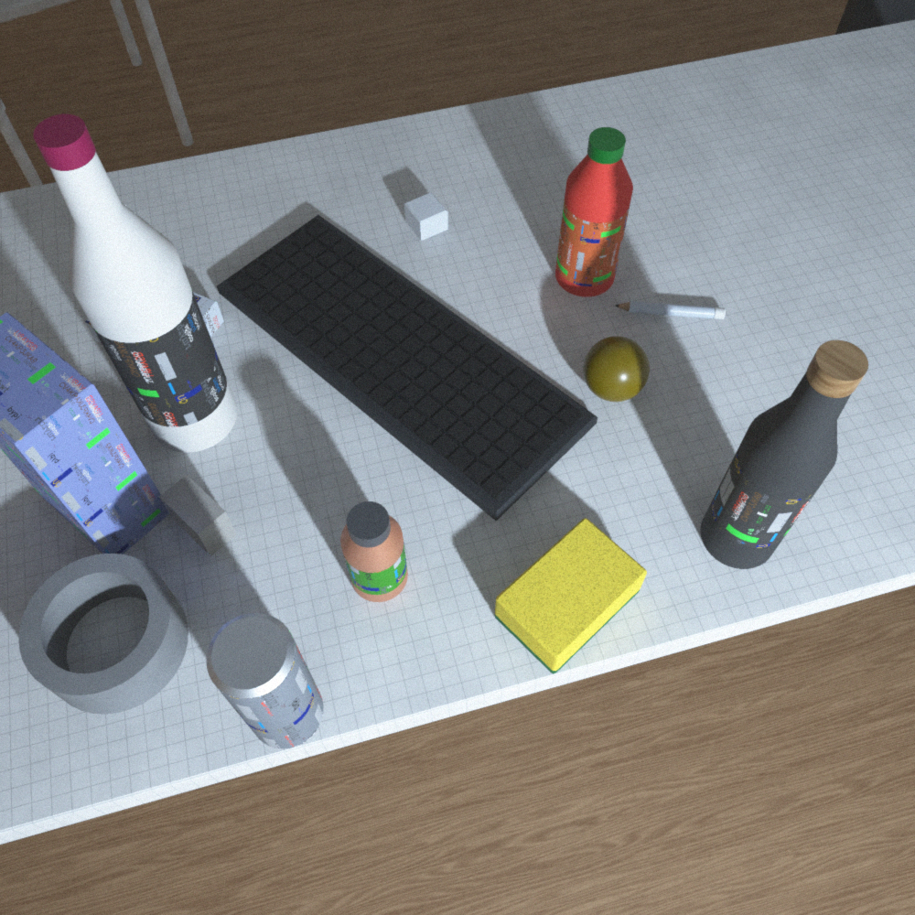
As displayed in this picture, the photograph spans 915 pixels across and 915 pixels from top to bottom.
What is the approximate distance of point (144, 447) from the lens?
29.98 inches

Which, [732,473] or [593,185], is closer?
[732,473]

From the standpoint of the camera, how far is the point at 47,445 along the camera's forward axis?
0.57 metres

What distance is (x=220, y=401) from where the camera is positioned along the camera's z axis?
28.96 inches

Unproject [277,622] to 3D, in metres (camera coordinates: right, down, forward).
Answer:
(-0.110, 0.101, 0.540)

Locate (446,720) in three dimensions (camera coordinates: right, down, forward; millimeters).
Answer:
(-19, 448, 1507)

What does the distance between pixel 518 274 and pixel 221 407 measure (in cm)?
31.4

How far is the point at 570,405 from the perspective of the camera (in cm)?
76.0

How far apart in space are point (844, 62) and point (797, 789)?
1089 millimetres

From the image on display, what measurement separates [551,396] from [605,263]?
143mm

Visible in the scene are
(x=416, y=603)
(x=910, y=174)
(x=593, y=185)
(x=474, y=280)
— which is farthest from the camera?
(x=910, y=174)

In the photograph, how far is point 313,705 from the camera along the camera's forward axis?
0.60 m

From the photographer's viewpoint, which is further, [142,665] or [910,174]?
[910,174]

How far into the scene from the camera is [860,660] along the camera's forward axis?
5.105 ft

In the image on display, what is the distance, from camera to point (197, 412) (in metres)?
0.72

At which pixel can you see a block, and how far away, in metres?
[426, 216], 0.866 metres

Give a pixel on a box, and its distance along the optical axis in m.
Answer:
[71,445], 0.592 m

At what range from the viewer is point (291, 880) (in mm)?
1381

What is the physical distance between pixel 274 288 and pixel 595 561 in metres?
0.40
